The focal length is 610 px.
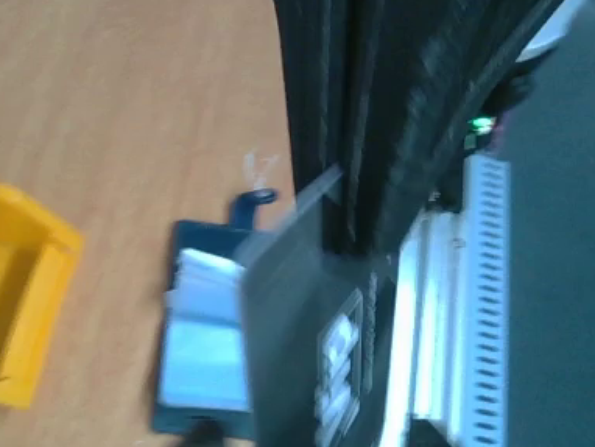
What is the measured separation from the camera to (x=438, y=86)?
8.1 cm

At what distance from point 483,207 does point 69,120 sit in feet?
1.23

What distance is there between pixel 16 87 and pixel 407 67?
479 mm

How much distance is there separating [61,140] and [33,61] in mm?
76

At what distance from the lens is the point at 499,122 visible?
2.002 ft

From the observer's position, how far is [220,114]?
0.53 m

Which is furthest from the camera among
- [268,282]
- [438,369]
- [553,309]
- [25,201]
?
[553,309]

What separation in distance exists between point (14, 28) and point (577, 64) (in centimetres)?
59.3

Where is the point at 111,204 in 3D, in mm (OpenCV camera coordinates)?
(-142, -14, 470)

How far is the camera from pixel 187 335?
17.05 inches

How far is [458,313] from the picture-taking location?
0.52 meters

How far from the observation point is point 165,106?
0.52 metres

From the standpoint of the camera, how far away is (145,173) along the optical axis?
1.604 ft

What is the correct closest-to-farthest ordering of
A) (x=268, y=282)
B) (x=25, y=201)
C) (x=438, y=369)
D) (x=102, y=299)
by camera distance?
(x=268, y=282), (x=25, y=201), (x=102, y=299), (x=438, y=369)

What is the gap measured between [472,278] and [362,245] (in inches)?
18.65

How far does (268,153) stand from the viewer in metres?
0.53

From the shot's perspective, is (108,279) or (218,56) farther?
(218,56)

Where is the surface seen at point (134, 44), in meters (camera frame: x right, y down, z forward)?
(-0.141, -0.156, 0.535)

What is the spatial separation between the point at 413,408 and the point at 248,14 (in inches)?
15.32

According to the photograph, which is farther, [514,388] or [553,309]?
[553,309]

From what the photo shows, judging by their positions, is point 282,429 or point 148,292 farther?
point 148,292

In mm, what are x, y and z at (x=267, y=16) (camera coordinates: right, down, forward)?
(-29, -200, 594)

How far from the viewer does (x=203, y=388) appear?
0.42 m
